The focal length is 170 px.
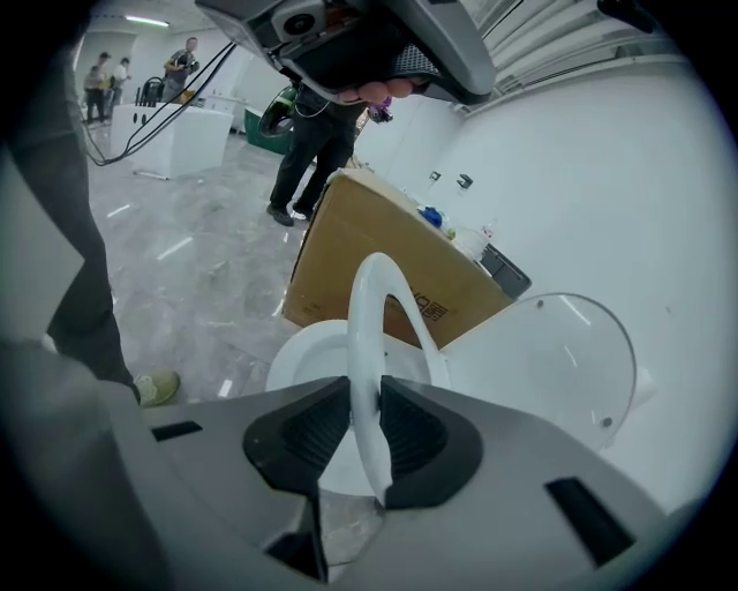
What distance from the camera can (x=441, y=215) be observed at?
2.379 ft

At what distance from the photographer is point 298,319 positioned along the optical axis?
2.351 feet

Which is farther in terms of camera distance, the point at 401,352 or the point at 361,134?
the point at 361,134

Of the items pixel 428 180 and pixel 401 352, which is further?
pixel 428 180

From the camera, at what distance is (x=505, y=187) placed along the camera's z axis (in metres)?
0.907

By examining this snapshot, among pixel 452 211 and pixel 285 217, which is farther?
pixel 452 211

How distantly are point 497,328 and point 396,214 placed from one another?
39.1 centimetres

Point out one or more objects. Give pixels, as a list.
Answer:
- toilet seat [373,306]

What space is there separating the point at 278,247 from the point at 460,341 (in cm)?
107.5

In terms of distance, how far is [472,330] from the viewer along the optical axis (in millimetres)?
435

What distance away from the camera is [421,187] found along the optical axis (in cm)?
273.1

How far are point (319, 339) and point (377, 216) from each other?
1.114 feet

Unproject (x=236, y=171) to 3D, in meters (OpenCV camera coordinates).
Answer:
(-1.371, -1.264, 1.326)

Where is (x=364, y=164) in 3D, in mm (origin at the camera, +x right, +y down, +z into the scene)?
(-80, -2419, 2840)

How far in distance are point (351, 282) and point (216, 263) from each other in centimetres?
70.1

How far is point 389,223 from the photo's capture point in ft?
1.482

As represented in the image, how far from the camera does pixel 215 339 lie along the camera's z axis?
1.654 ft

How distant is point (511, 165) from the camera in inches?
35.24
